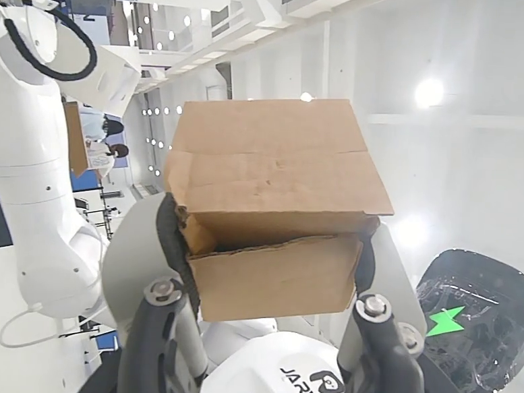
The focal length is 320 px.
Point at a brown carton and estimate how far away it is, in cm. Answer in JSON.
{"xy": [278, 190], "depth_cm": 11.3}
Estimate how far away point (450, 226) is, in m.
6.080
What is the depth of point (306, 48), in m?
7.375
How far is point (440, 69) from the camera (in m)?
5.506
